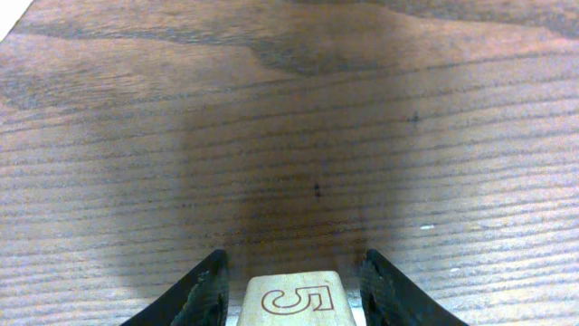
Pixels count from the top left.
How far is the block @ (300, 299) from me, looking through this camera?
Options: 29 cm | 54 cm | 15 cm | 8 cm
8 cm
